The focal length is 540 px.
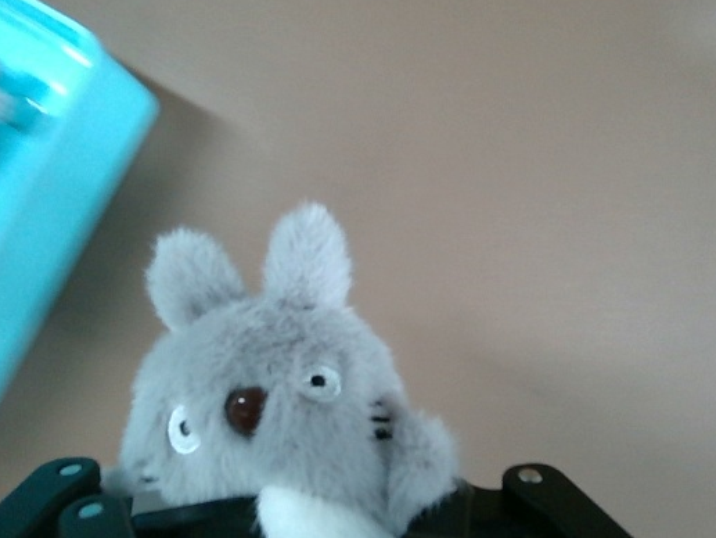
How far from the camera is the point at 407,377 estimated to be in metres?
0.380

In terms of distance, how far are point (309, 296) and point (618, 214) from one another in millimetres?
309

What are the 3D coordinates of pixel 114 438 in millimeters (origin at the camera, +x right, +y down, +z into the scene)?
(-176, 123, 394)

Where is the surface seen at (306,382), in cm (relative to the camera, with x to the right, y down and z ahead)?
(-1.0, 2.3, 11.1)

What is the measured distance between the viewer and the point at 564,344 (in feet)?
1.223

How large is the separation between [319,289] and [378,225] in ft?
0.820

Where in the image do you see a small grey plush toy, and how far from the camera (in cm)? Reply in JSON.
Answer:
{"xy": [292, 406], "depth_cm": 10.6}

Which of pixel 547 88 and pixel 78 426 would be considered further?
pixel 78 426

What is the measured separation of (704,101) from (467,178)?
0.172 meters

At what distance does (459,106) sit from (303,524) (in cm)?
32.7

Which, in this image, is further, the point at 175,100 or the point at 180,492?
the point at 175,100

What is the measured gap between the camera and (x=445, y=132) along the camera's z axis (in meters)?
0.372

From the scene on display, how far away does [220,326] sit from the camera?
12.0cm

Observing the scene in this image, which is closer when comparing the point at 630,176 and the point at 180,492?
the point at 180,492

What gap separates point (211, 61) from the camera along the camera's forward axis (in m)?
0.379

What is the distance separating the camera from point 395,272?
14.87 inches

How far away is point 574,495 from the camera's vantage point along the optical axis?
11.0 cm

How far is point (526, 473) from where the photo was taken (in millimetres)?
114
